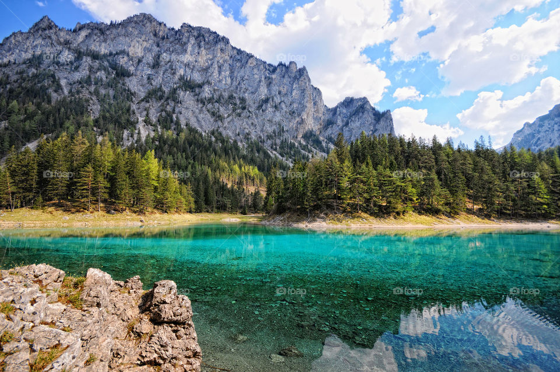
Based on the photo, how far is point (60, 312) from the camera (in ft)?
18.4

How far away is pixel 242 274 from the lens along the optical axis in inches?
694

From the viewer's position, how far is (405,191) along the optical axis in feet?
229

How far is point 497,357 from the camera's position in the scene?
770 cm

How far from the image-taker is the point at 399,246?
30703 millimetres

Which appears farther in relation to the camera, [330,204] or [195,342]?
[330,204]

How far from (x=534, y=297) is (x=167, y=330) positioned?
19.1 m

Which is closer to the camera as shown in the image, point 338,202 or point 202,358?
point 202,358

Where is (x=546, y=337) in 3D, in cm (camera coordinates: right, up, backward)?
(1034, -585, -905)

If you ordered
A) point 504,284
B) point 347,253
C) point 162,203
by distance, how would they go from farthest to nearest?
point 162,203, point 347,253, point 504,284

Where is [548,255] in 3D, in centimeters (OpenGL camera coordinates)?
(2944, -762, -2564)

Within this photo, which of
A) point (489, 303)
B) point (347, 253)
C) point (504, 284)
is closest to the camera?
point (489, 303)

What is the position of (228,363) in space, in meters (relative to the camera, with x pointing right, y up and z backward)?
(-1.59, -5.53, -7.29)

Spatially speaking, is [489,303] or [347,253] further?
[347,253]

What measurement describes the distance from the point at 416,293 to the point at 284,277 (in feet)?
27.6

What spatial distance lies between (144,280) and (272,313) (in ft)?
31.7

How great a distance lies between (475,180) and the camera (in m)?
76.3

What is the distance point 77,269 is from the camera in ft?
55.8

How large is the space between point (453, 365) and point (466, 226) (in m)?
74.6

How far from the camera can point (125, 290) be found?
341 inches

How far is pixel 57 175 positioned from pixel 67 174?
2.52m

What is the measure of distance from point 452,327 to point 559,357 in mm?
2876

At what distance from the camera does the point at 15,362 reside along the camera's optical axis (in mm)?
3930
